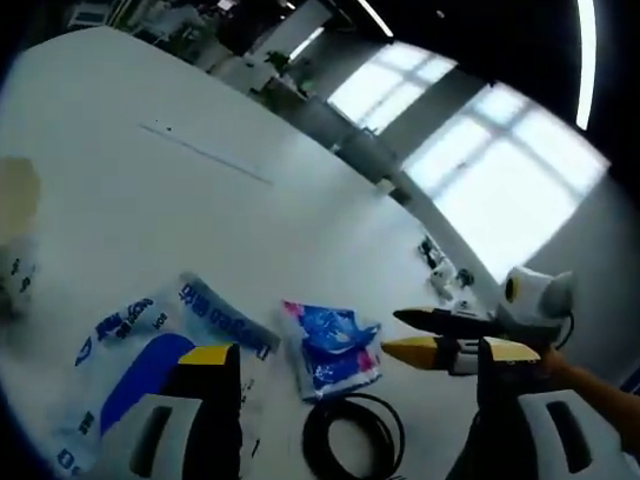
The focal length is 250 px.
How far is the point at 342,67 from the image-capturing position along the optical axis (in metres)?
3.841

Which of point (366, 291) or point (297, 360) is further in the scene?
point (366, 291)

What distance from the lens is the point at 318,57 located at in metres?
4.525

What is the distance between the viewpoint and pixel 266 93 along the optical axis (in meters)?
3.389

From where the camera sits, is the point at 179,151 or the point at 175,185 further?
the point at 179,151

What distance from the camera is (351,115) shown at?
11.213 ft

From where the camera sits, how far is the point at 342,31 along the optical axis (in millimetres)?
4044

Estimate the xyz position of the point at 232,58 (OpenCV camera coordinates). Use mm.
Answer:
(-1048, -1984, 2098)

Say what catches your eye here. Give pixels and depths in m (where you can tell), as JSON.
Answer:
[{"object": "black cable coil", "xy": [358, 445]}, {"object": "white table", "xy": [186, 211], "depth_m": 0.262}, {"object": "paper cup", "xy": [4, 227]}, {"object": "white-and-blue wipes pack", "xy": [144, 362]}]

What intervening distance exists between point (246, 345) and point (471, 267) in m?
2.252

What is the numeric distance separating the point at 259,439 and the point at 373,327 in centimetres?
19.4

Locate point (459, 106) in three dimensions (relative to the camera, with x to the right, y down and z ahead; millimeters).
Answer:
(1578, -1581, 2271)

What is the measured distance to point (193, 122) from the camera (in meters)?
0.407

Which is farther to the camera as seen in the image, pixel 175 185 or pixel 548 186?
pixel 548 186

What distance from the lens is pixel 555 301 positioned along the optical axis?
0.430 feet

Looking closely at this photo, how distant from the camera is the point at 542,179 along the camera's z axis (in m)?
1.540

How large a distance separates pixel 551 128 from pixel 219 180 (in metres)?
2.855

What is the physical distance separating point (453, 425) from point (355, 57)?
16.694 feet
